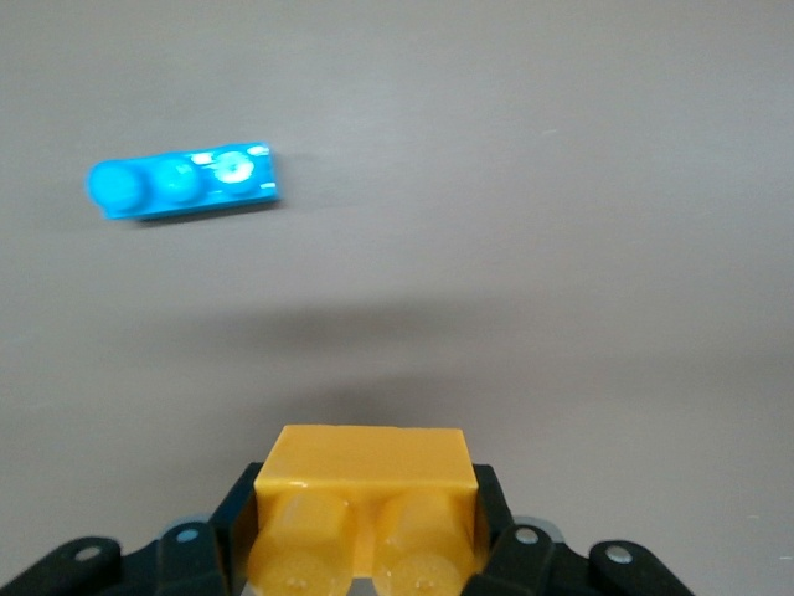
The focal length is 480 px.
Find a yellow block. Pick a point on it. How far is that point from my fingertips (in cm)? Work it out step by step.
Where the fingertips would meet: pixel (370, 485), depth ≈ 16.4 cm
Yellow block: pixel (362, 502), depth ≈ 13.1 cm
Ahead = object depth - fingertip depth = 13.1 - 16.4 = -3.3 cm
Right of the fingertips ≈ 0.0 cm
Down from the fingertips ≈ -0.8 cm
Straight-line distance = √(ahead² + right² + down²) = √((-3.3)² + 0.0² + (-0.8)²) = 3.4 cm
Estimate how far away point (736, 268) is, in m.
0.365
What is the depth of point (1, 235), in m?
0.298
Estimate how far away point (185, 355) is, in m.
0.323
